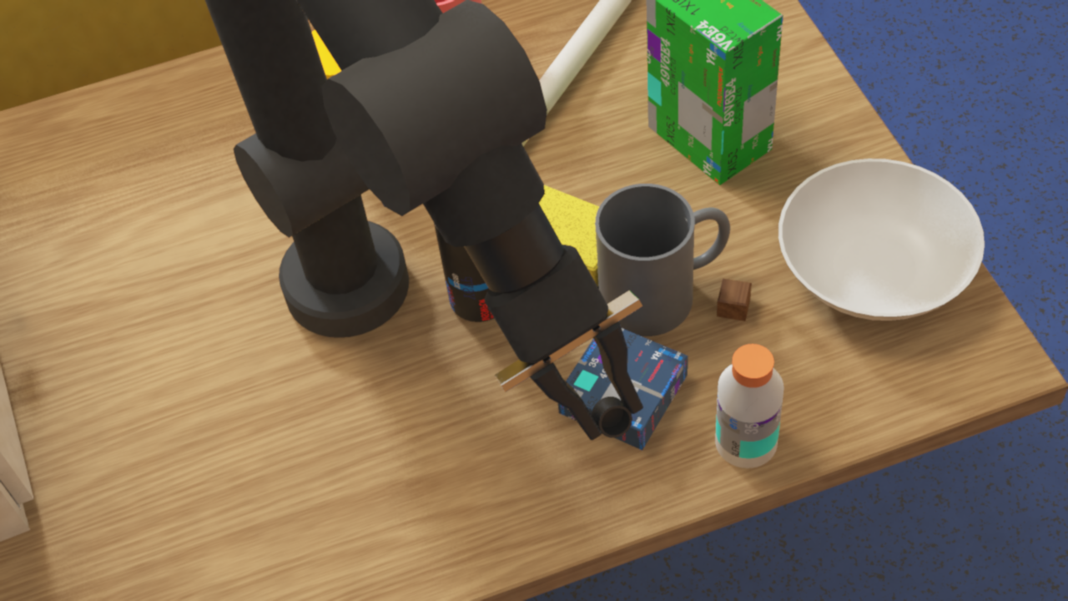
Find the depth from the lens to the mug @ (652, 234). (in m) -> The depth is 1.25 m.
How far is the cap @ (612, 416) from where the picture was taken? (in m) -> 0.90 m or so.
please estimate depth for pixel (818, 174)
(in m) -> Its depth is about 1.27 m.
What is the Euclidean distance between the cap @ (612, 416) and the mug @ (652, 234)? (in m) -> Somewhere around 0.38 m.
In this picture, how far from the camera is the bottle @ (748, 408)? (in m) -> That's 1.10 m.
